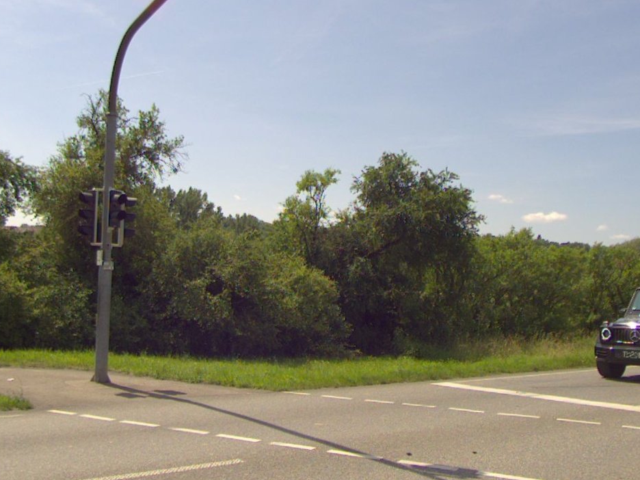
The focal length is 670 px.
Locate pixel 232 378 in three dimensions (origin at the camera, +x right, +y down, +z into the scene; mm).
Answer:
(-1531, 2315, 11523)

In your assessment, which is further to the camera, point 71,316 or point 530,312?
point 530,312

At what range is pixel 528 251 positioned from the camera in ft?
100

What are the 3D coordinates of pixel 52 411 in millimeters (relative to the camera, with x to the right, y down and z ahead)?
(-3373, 2079, 8085)

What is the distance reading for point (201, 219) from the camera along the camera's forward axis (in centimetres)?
2096

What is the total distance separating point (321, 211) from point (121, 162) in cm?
806

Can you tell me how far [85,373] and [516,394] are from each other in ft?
24.2

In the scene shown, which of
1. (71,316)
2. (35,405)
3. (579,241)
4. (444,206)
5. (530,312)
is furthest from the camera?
(579,241)

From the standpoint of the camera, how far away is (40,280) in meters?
18.0

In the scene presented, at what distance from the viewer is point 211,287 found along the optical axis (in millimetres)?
21560

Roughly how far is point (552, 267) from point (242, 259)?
19.8 meters

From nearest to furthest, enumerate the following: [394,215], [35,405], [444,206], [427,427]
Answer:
[427,427] → [35,405] → [394,215] → [444,206]

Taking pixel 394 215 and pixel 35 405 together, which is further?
pixel 394 215

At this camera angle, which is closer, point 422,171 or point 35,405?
point 35,405

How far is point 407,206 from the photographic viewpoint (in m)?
25.1

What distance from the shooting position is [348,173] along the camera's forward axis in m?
27.2

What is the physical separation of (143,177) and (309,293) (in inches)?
261

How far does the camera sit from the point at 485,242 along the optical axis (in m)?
31.5

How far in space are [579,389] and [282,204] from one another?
15132mm

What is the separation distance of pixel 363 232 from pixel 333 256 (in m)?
1.80

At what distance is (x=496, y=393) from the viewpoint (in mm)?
10896

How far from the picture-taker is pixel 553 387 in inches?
468

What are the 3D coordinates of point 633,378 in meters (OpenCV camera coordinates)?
(6.07, 2.62, 13.71)
